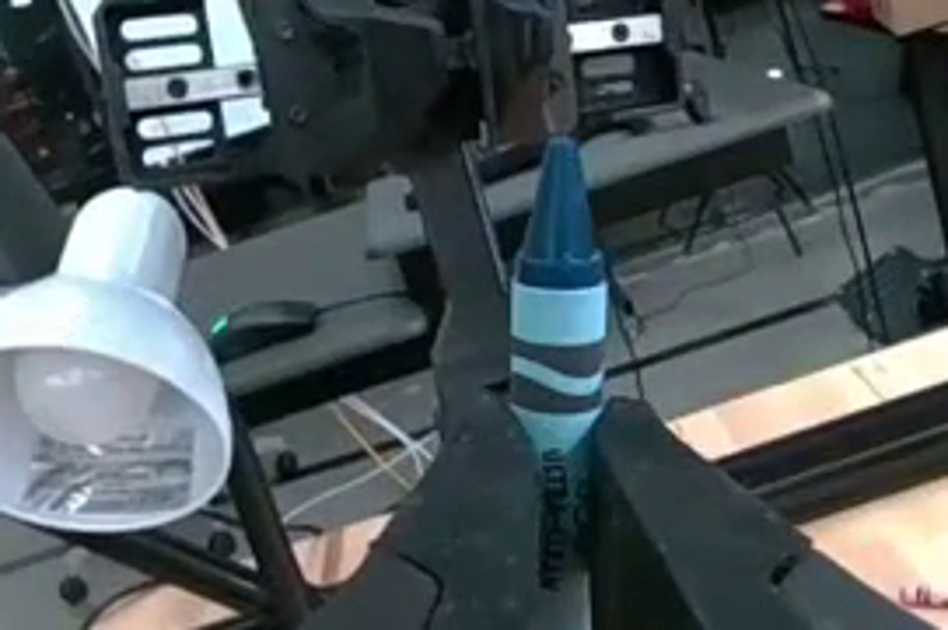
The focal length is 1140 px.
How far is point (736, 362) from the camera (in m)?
2.85
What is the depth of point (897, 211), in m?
3.34
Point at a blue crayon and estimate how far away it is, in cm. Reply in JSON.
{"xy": [557, 400], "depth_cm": 9.8}
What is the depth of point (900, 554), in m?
0.62
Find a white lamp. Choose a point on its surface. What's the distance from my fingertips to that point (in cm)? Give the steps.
Where the fingertips would meet: pixel (583, 451), depth: about 10.9 cm
White lamp: pixel (75, 428), depth: about 49.9 cm
Ahead = object depth - fingertip depth = 49.9 - 10.9 = 39.0 cm
Right of the fingertips: about -18.6 cm
Down from the fingertips: about 5.7 cm
Total distance = sqrt(ahead^2 + right^2 + down^2) = sqrt(39.0^2 + (-18.6)^2 + 5.7^2) = 43.6 cm
